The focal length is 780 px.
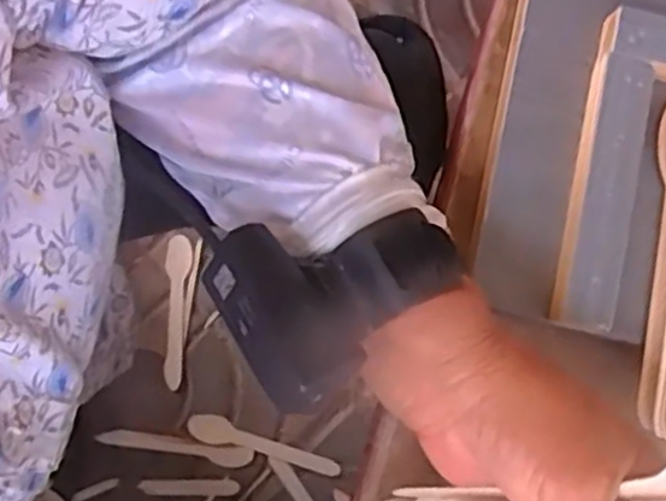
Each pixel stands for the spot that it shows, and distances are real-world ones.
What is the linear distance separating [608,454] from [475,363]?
0.179 ft

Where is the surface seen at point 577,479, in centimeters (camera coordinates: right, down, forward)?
(8.2, 7.7, 26.1)

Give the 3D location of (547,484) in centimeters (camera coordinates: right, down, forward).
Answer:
(7.3, 8.0, 26.4)

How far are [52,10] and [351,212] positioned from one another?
126mm

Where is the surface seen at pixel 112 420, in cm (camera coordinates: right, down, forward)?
(-21.4, 16.6, 75.8)

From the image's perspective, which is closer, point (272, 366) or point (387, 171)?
point (272, 366)

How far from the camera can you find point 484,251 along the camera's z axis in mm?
356

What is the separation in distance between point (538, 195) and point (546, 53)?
6.9cm

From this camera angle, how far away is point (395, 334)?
29.1cm

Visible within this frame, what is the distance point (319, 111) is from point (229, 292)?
7.9 cm

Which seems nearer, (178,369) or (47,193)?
(47,193)

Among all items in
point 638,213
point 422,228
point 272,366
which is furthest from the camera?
point 638,213

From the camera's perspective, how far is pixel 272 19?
31.0 cm

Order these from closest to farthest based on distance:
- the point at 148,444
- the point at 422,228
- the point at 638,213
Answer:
the point at 422,228
the point at 638,213
the point at 148,444

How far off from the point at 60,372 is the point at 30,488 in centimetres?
4.7

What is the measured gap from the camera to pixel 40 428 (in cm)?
29.7

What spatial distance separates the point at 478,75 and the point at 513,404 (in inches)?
7.09

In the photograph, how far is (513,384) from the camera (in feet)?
0.913

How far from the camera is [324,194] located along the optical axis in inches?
11.90

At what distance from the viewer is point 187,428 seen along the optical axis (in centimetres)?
76.0

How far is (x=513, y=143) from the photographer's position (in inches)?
14.19

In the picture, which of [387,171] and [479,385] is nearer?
[479,385]

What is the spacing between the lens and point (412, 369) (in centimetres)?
29.3
